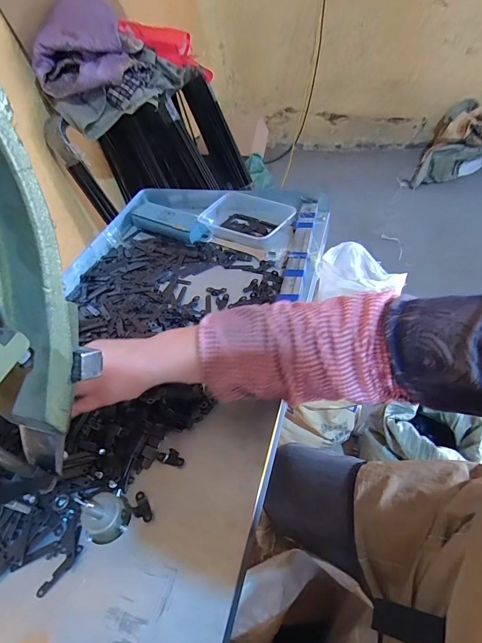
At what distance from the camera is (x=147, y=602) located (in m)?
0.301

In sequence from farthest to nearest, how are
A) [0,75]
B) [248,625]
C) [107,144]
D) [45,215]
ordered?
[107,144] → [0,75] → [248,625] → [45,215]

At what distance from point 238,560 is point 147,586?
3.45 inches

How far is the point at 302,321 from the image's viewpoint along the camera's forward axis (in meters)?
0.345

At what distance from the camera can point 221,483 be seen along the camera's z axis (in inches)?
14.41

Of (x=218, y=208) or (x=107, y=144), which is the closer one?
(x=218, y=208)

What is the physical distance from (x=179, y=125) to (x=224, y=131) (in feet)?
0.879

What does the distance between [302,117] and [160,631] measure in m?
2.678

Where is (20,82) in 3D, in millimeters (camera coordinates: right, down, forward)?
(-721, -777, 1276)

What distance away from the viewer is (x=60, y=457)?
0.911ft

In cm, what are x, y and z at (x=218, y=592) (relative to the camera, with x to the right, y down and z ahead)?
(-2.0, 24.5, 29.7)

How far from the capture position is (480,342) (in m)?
0.255

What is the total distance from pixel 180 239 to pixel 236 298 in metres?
0.207

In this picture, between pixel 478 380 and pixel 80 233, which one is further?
pixel 80 233

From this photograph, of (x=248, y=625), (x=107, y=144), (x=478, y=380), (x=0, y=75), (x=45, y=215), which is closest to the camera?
(x=45, y=215)

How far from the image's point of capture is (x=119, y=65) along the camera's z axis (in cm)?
123.1

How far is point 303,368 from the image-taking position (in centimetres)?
33.3

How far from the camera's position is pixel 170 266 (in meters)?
0.641

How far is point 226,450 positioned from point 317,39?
2.220 meters

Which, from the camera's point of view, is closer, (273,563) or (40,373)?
(40,373)

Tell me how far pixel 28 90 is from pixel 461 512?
5.480 ft

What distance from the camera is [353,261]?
122.0 cm

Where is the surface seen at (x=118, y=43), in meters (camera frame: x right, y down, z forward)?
(-0.384, -0.876, 1.230)
